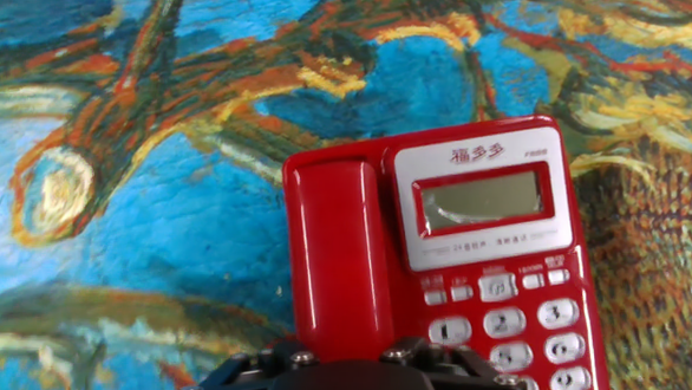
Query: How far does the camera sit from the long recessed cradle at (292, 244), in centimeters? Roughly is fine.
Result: 28 cm.
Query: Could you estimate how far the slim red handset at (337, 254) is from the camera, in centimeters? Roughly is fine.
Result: 27 cm.
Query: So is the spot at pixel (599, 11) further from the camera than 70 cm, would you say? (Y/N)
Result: N.
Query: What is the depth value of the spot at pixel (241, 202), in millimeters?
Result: 352 mm.
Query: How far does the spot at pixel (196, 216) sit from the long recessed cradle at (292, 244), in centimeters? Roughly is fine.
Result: 10 cm.
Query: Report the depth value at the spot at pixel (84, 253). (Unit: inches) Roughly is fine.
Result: 14 in.
